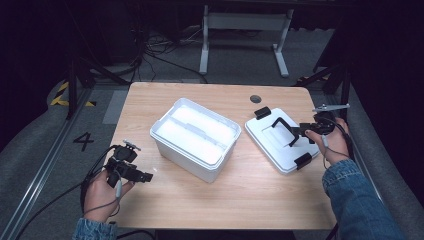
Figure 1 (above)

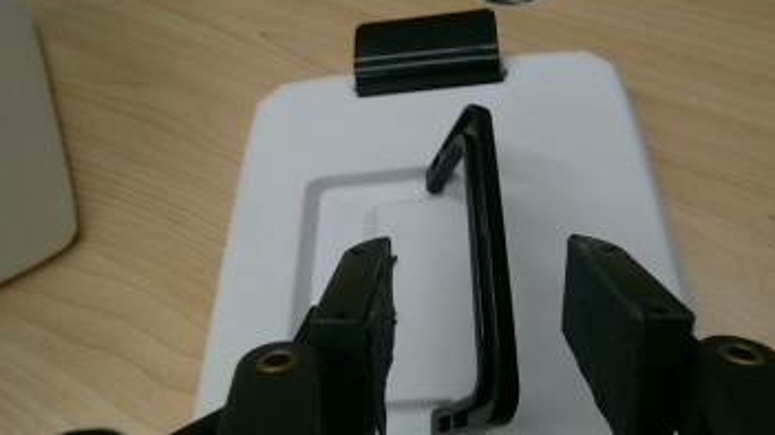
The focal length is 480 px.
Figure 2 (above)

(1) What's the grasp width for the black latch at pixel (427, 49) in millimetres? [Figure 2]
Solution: 34 millimetres
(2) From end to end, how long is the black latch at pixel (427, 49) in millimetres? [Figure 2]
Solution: 64 millimetres
